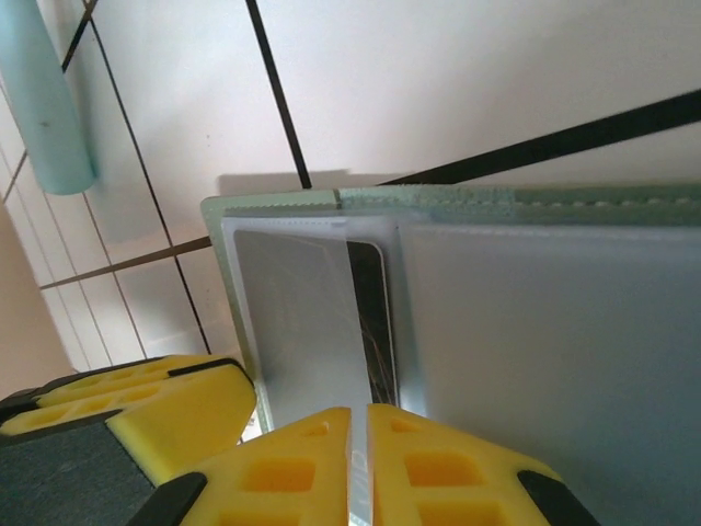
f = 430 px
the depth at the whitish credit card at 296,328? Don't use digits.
twelve centimetres

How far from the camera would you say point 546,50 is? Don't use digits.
six centimetres

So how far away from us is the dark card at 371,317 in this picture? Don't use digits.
ten centimetres

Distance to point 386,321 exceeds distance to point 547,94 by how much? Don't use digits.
three centimetres

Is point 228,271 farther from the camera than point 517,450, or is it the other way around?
point 228,271

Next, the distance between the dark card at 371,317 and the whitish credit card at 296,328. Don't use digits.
three centimetres

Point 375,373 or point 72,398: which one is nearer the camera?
point 375,373

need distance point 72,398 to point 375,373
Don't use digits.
ten centimetres

